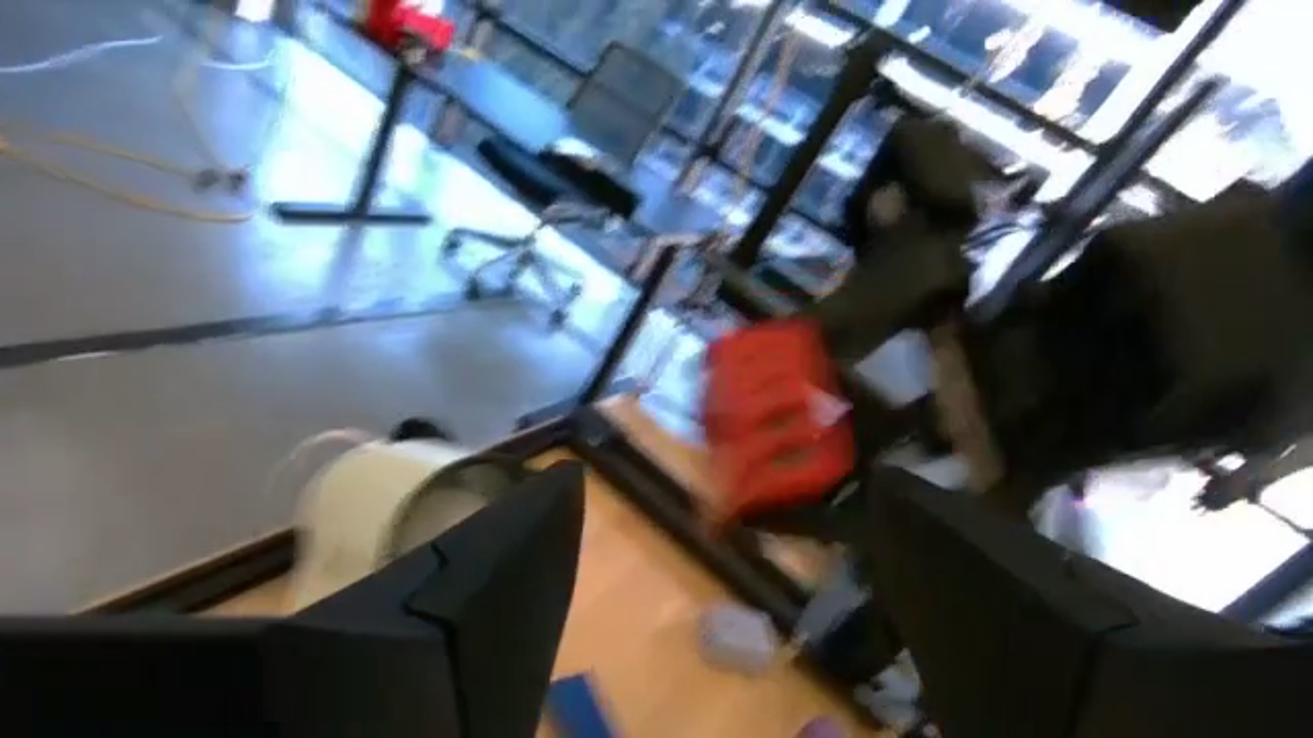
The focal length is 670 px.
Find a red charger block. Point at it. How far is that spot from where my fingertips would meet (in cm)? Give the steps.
Where the fingertips would meet: at (724, 492), depth: about 11.0 cm
Red charger block: at (776, 429), depth: about 17.4 cm
Forward = object depth - fingertip depth = 17.4 - 11.0 = 6.4 cm
Right of the fingertips: about 2.0 cm
Down from the fingertips: about -0.5 cm
Total distance = sqrt(forward^2 + right^2 + down^2) = sqrt(6.4^2 + 2.0^2 + (-0.5)^2) = 6.7 cm
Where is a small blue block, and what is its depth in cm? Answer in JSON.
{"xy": [577, 704], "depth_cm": 45.1}
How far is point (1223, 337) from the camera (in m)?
0.147
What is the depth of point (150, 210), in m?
2.248
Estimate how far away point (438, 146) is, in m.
4.096
